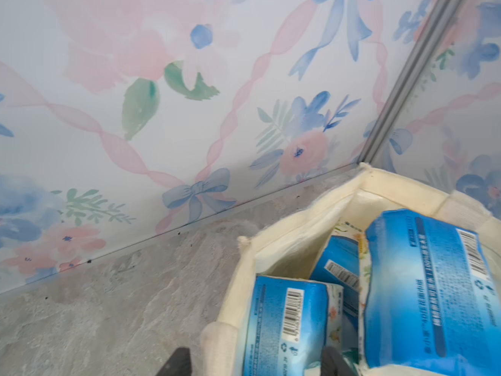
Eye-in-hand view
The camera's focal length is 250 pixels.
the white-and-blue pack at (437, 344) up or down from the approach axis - down
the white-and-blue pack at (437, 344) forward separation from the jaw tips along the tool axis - 5.5 centimeters
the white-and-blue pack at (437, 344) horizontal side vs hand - right
